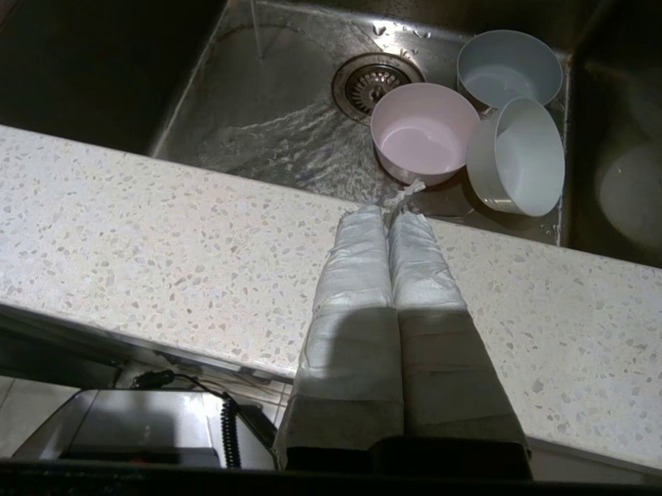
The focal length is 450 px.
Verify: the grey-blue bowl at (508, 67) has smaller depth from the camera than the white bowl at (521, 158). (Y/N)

N

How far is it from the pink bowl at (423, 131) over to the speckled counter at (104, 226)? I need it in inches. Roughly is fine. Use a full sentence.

The estimated distance from the speckled counter at (104, 226) to the pink bowl at (423, 131) is 15 inches.

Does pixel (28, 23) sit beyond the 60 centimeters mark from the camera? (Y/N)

N

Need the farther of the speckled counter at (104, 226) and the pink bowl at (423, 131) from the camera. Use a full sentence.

In this photo, of the speckled counter at (104, 226) and the pink bowl at (423, 131), the more distant one is the pink bowl.

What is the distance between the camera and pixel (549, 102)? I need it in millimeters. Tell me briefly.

Looking through the camera, pixel (549, 102) is about 508 millimeters away.

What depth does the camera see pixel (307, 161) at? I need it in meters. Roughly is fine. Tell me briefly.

The distance between the lens and pixel (307, 161) is 0.52 meters.

